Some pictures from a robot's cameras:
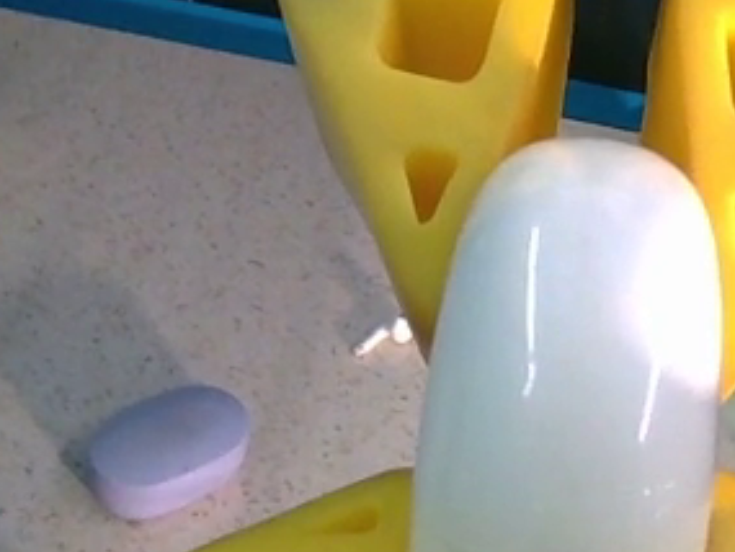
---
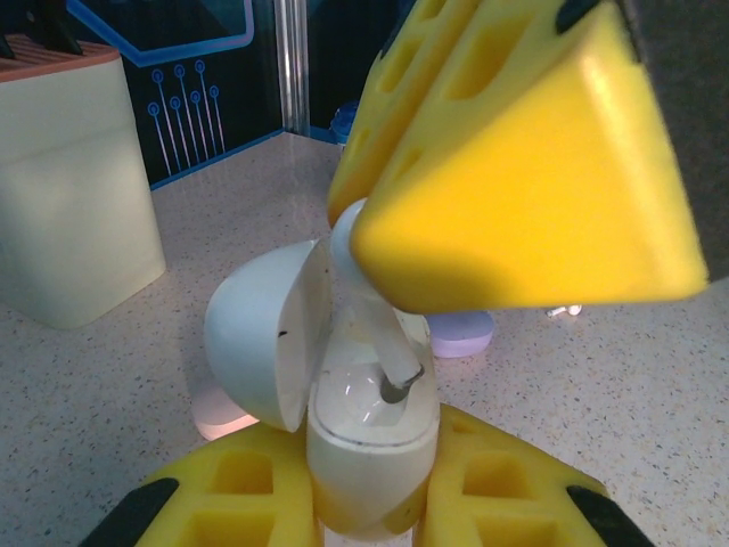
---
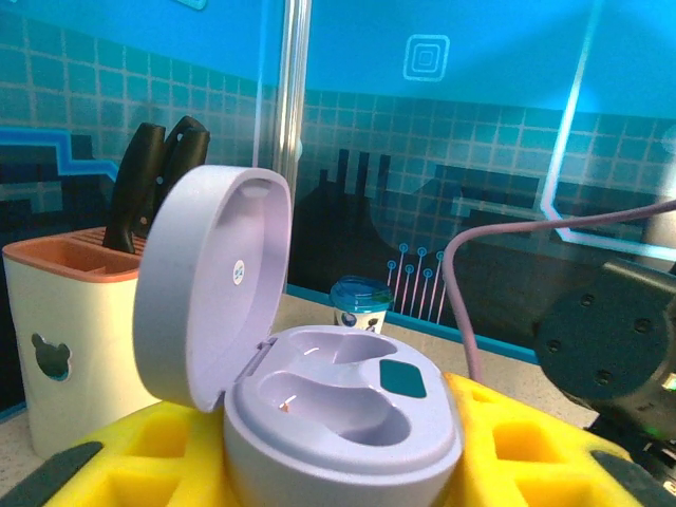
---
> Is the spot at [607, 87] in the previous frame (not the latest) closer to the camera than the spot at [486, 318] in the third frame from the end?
yes
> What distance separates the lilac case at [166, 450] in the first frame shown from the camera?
approx. 39.5 centimetres
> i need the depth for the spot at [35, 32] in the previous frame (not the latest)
approx. 32.8 centimetres
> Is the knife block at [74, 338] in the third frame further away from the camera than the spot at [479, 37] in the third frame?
no
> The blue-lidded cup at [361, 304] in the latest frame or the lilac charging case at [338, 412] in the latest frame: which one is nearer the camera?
the lilac charging case
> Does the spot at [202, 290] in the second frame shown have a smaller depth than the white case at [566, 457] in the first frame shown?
no
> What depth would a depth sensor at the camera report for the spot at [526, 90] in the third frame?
approx. 66.9 centimetres
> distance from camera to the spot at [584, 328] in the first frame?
approx. 6.0 centimetres
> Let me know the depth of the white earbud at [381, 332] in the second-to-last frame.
approx. 6.8 centimetres
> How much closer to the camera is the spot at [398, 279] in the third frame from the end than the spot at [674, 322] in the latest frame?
7.5 centimetres
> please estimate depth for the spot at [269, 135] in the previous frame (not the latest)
approx. 80.5 centimetres
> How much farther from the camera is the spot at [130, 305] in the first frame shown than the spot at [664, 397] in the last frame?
32.2 centimetres
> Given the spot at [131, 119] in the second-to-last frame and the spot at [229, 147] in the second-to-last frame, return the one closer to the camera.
the spot at [131, 119] in the second-to-last frame
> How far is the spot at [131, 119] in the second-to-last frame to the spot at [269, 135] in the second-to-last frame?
approx. 46.4 centimetres
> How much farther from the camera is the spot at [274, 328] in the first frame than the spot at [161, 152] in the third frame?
14.3 centimetres
